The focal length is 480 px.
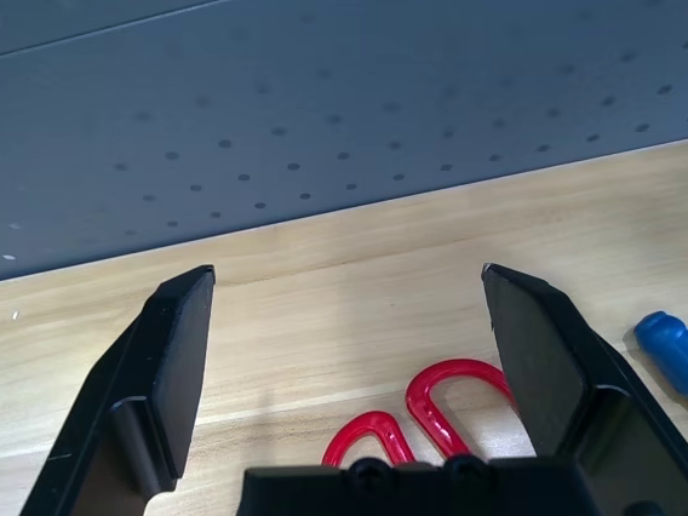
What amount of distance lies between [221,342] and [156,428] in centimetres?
16.2

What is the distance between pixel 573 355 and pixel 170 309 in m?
0.079

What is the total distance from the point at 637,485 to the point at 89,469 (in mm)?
84

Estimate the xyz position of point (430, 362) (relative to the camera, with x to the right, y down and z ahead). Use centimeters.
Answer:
(3.8, 4.6, 20.8)

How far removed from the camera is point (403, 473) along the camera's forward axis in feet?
0.200

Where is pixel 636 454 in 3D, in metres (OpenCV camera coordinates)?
(0.047, 0.032, 0.076)

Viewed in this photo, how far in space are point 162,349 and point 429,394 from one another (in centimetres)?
13.7

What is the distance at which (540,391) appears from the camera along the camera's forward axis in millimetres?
98

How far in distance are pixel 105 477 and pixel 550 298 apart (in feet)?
0.294

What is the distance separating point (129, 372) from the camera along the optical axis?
3.21 inches

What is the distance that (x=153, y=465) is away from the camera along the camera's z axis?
3.34 inches

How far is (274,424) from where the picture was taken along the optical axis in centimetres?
21.2

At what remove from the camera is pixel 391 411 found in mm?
202

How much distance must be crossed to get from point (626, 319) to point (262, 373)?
6.33 inches

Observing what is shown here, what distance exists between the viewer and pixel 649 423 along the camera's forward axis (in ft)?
0.243

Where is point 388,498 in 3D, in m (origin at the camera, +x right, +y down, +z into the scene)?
(0.005, 0.030, 0.058)

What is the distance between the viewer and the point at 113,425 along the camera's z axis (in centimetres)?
7.4

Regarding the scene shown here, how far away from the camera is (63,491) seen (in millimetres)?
62
